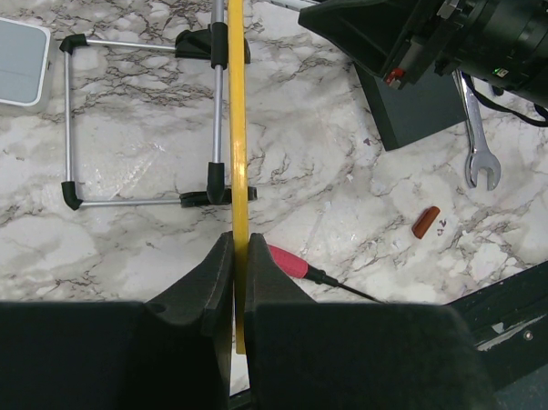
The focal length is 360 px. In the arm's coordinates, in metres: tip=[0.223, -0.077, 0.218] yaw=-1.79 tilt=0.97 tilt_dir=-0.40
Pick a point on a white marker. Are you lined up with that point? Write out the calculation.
White marker: at (294, 3)
Where the gripper would land, going straight down: (199, 231)
Gap right in the image ≈ 0.062 m
Gap up in the image ≈ 0.180 m
Image right, in the arm's axes = (cos(yaw), sin(yaw)) = (cos(-1.79), sin(-1.79)) = (-0.217, -0.976)
Image up, in the arm's axes = (-sin(yaw), cos(yaw)) = (0.976, -0.217)
Move = gap right × image right + gap up × image up = 0.062 × (-0.217, -0.976) + 0.180 × (0.976, -0.217) = (0.162, -0.100) m
New position = tip + move = (0.223, -0.077) + (0.162, -0.100) = (0.385, -0.177) m
Distance to move = √(0.162² + (-0.100)²) = 0.190 m
Lined up (within 0.02 m)? 0.190 ≥ 0.02, so no
